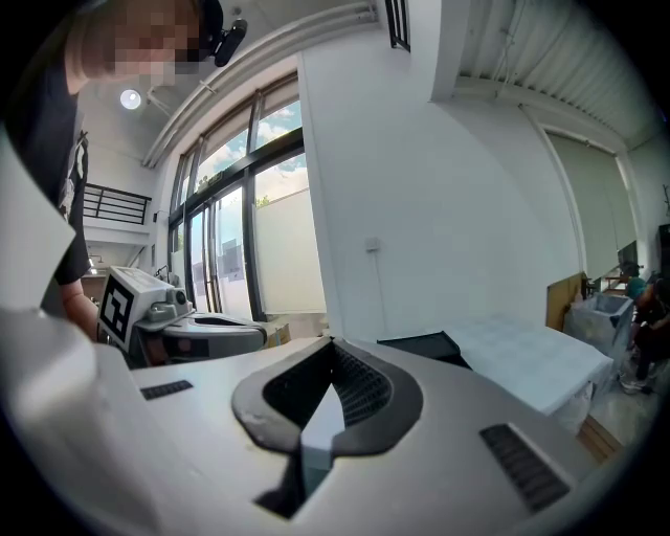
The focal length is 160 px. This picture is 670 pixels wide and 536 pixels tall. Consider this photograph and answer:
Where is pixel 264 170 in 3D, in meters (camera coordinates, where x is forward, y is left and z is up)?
(1.691, 0.878, 1.166)

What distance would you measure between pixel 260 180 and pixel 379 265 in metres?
1.754

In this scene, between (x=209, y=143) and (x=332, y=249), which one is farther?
(x=209, y=143)

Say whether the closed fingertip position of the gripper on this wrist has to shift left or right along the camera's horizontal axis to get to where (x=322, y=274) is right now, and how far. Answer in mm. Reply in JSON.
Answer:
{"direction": "left", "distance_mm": 79}

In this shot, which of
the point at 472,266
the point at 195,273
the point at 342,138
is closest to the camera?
the point at 472,266

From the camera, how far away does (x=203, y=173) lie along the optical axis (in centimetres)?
209.2

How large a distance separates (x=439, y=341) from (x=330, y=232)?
89.8cm

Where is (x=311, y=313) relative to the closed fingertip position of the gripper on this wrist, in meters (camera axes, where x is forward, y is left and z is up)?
(1.374, 0.224, -0.423)

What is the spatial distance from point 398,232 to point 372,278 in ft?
1.131

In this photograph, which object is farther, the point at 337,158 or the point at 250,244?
the point at 250,244

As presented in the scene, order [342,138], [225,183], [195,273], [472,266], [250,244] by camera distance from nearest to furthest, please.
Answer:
[472,266], [342,138], [250,244], [225,183], [195,273]

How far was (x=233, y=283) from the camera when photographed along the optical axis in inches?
68.90

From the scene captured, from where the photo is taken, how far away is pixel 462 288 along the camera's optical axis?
0.847 meters

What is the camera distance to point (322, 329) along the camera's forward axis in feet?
4.733

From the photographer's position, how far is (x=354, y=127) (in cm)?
105.0

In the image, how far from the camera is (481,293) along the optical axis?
31.74 inches

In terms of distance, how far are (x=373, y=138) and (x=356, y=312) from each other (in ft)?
4.265

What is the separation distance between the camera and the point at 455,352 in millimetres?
353

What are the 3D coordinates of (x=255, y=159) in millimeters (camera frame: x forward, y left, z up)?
(1601, 967, 1276)

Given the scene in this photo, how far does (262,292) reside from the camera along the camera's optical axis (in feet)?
5.423

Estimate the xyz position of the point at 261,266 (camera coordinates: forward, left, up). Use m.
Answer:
(1.667, 0.826, -0.023)

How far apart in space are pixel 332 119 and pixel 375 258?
126.8cm

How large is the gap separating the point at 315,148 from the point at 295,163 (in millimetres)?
525

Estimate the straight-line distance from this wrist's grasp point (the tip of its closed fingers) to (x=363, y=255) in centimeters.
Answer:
95.2

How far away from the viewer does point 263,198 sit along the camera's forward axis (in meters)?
1.684

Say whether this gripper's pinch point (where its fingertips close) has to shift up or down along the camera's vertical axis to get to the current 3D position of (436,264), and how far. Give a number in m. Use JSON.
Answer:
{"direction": "up", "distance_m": 0.053}

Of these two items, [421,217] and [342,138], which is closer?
[421,217]
